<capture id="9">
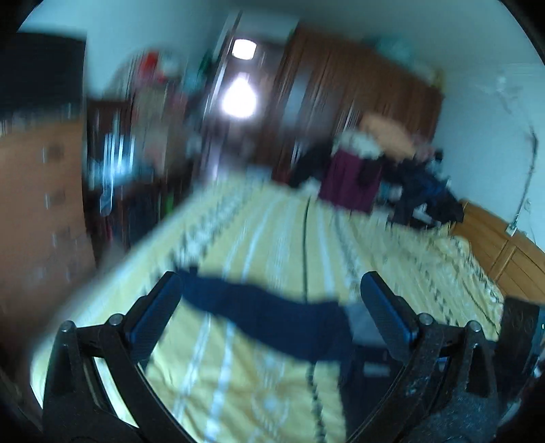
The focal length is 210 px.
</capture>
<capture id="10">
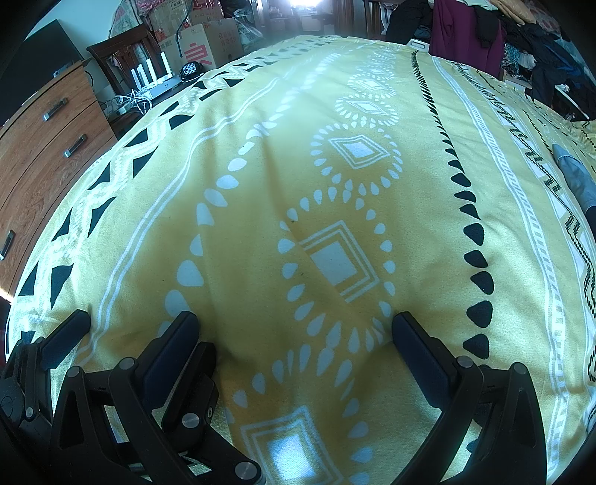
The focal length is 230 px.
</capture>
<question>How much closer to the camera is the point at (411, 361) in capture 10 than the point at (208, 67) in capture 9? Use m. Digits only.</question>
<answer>1.87</answer>
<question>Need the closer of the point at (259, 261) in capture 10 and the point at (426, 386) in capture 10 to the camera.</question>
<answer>point at (426, 386) in capture 10</answer>
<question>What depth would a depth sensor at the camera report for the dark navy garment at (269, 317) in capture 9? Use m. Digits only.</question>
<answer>0.41</answer>
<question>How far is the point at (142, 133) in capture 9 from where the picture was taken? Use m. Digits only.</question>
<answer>1.21</answer>
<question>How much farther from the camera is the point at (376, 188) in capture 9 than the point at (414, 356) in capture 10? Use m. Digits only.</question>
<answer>1.36</answer>
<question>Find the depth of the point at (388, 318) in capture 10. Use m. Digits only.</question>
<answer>0.13</answer>
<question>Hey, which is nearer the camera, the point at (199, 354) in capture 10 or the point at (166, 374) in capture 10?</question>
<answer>point at (166, 374) in capture 10</answer>
